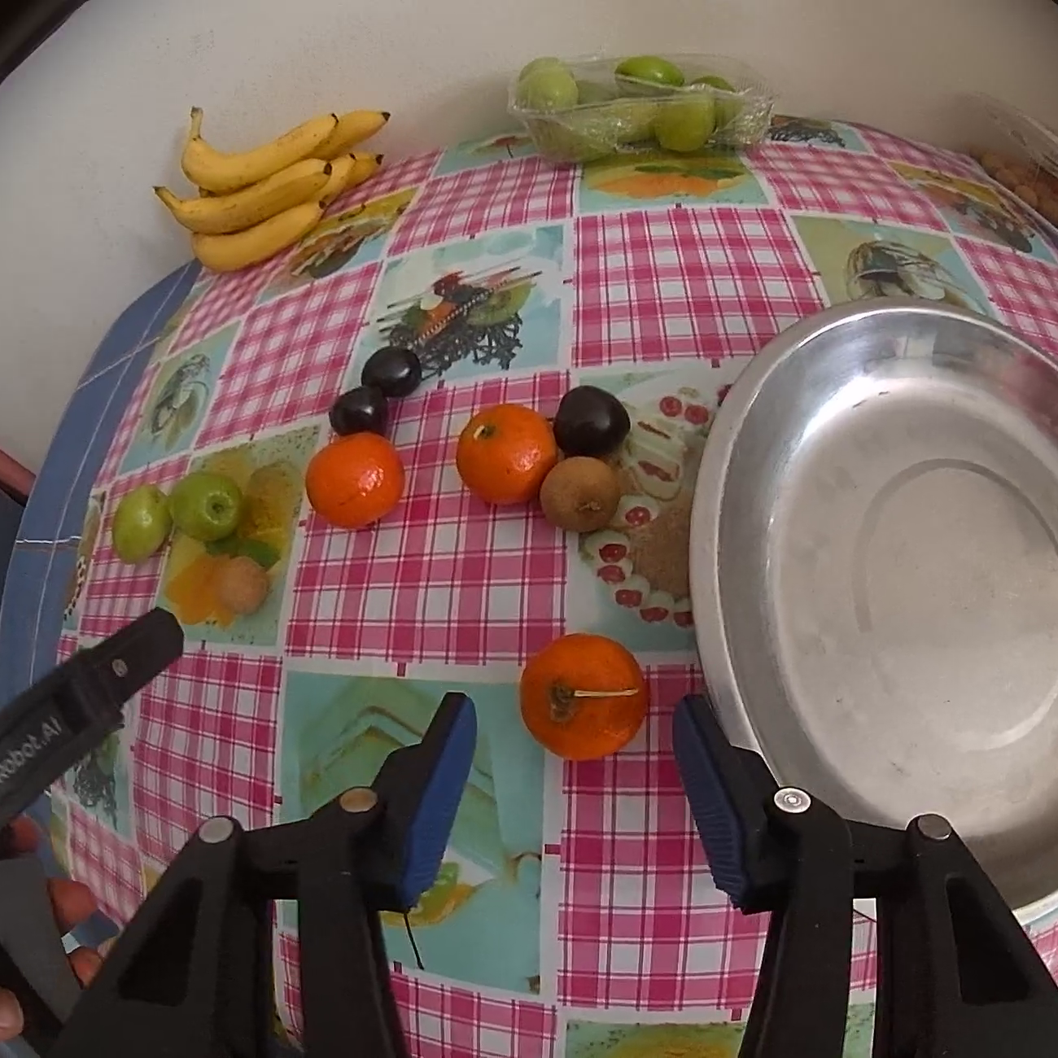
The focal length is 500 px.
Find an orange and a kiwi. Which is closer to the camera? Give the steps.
Orange: at (584, 699), depth ≈ 13.0 cm
Kiwi: at (580, 494), depth ≈ 16.1 cm
Depths: 13.0 < 16.1
Closer to the camera: orange
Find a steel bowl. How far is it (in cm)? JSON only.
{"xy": [937, 589], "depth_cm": 14.7}
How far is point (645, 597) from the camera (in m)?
0.17
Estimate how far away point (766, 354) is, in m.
0.15
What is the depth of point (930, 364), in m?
0.16
